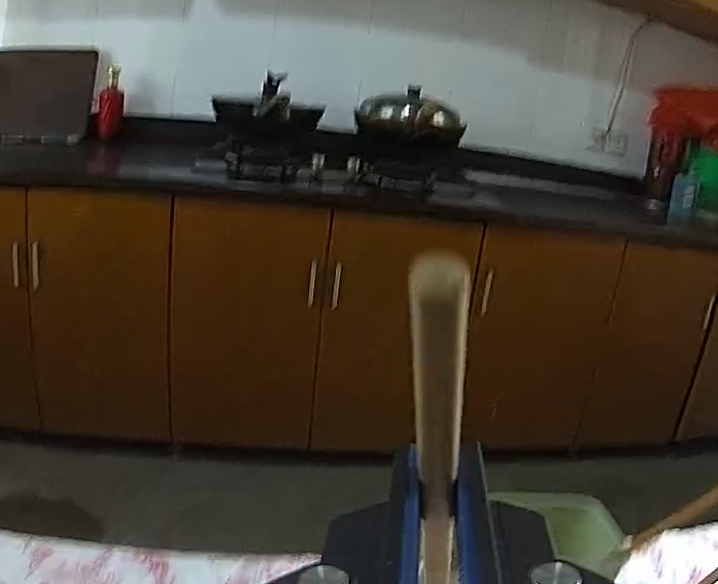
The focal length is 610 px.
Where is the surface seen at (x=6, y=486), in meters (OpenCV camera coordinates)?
(-0.913, 0.475, 1.315)

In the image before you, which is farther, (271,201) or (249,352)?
(249,352)

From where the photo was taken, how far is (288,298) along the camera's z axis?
4.736 feet

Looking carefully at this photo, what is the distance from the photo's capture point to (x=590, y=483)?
5.310 feet

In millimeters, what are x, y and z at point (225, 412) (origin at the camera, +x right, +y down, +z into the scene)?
(-346, 303, 1519)

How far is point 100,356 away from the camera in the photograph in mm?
1427

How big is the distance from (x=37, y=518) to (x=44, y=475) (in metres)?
0.17

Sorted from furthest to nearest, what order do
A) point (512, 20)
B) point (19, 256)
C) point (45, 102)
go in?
point (512, 20), point (45, 102), point (19, 256)

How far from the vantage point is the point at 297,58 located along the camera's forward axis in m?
1.78

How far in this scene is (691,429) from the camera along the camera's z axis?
1.75 m

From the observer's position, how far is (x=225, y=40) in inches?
68.37

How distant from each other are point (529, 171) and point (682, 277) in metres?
0.65

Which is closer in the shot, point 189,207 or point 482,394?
point 189,207

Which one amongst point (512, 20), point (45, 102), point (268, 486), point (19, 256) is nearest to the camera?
point (19, 256)

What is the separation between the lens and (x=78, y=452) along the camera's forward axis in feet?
4.93

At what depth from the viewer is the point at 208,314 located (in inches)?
56.32

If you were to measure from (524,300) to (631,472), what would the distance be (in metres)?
0.69

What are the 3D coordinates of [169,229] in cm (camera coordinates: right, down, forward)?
(-43.7, -14.4, 135.5)

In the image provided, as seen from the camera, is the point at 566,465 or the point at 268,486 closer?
the point at 268,486

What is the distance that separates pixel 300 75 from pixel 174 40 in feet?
1.36

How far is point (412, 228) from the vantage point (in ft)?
4.68

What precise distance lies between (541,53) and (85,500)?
6.212 feet

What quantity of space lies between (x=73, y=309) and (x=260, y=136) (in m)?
0.64
